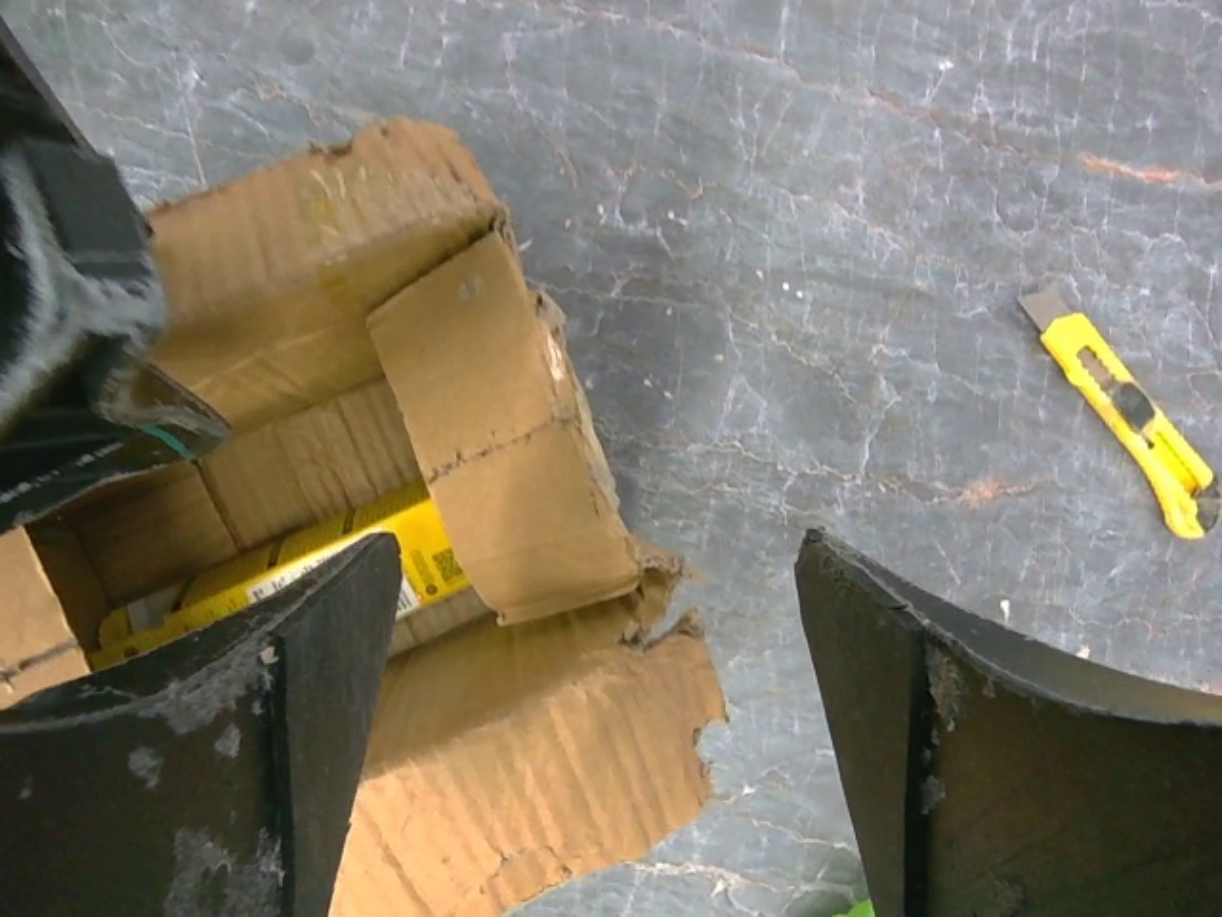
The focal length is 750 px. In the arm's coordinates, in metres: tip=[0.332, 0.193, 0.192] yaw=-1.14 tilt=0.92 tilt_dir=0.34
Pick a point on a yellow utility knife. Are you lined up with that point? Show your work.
Yellow utility knife: at (1127, 413)
Going straight down, the gripper lands at: (575, 535)
Error right in the image ≈ 0.271 m
Error up in the image ≈ 0.044 m
Image right, in the arm's axes = (cos(yaw), sin(yaw)) = (cos(-1.14), sin(-1.14)) = (0.418, -0.909)
Image up, in the arm's axes = (-sin(yaw), cos(yaw)) = (0.909, 0.418)
Move = error right × image right + error up × image up = 0.271 × (0.418, -0.909) + 0.044 × (0.909, 0.418) = (0.153, -0.228) m
Target = tip + move = (0.332, 0.193) + (0.153, -0.228) = (0.485, -0.035) m
Distance to move = √(0.153² + (-0.228)²) = 0.275 m
Lined up (within 0.02 m)? 0.275 ≥ 0.02, so no
